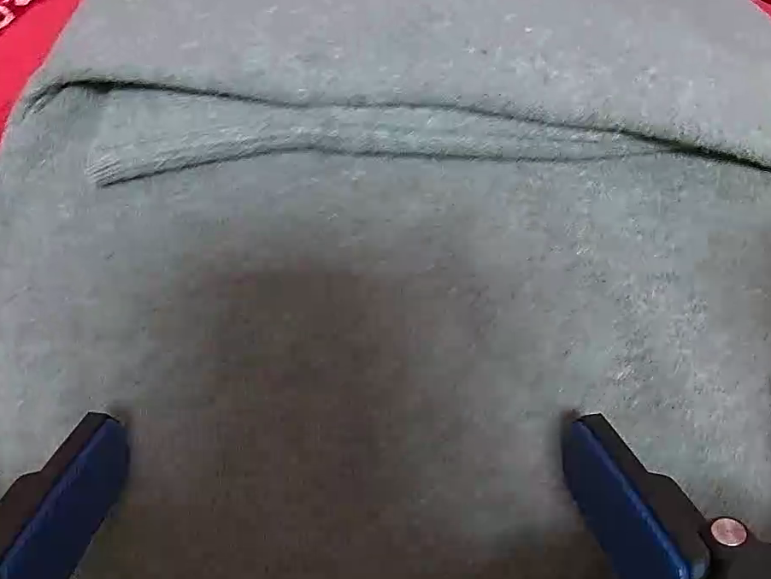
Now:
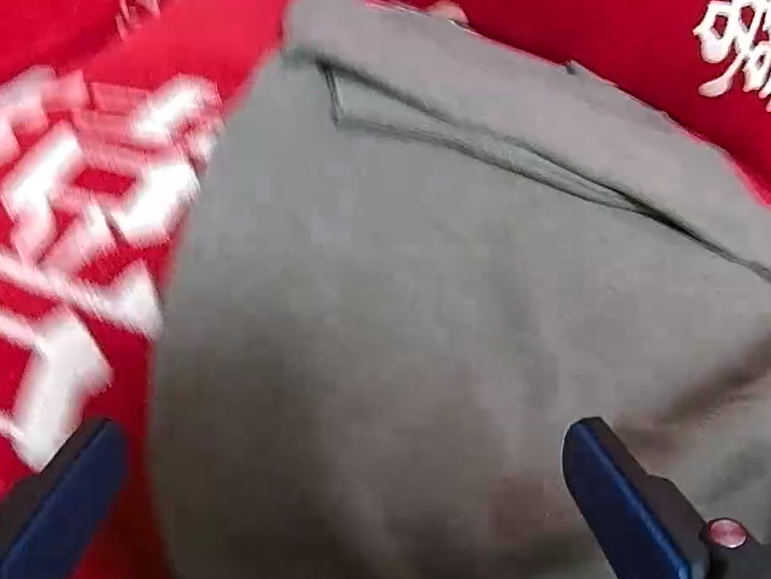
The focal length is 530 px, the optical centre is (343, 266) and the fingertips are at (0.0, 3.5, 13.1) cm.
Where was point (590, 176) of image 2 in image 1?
[566, 121]
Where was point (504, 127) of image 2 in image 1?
[390, 87]
